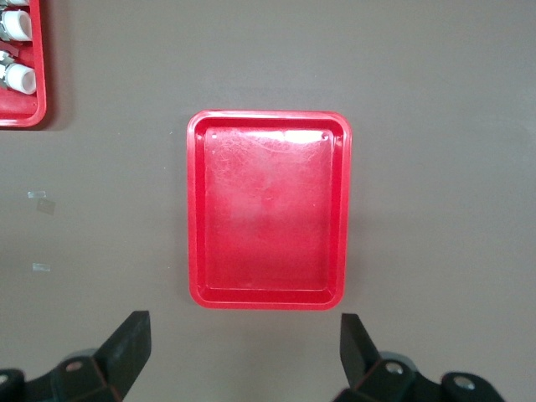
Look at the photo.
Q1. Along the gripper's pointing direction, would the red tray at <269, 172> lie beyond a 70 cm advance? Yes or no?
A1. no

Q2. For a straight-on approach to the red tray at <269, 172>, what lateral and vertical repositioning does the gripper need first, in cm? A rough figure will do.
A2. right 1 cm / up 7 cm

